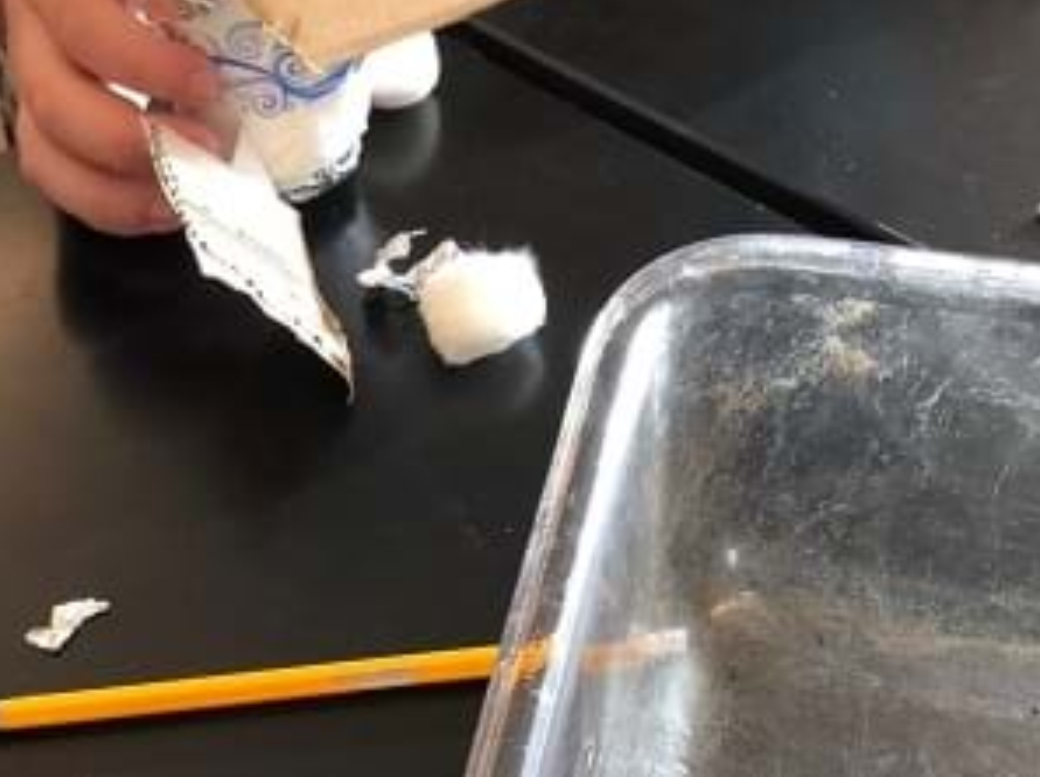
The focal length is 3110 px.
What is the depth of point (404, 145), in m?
0.932
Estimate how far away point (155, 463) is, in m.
0.845
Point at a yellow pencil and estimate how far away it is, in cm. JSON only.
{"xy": [281, 687], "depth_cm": 78.4}
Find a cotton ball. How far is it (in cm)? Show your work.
Pixel: (481, 302)
Edges: (428, 334), (537, 274)
Span in pixels = √((537 − 428)² + (334 − 274)²) = 124 px
Real span ≈ 3.4 cm
Depth = focal length × real span / span in pixels = 3110 × 3.4 / 124 = 85.3 cm
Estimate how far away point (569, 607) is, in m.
0.739
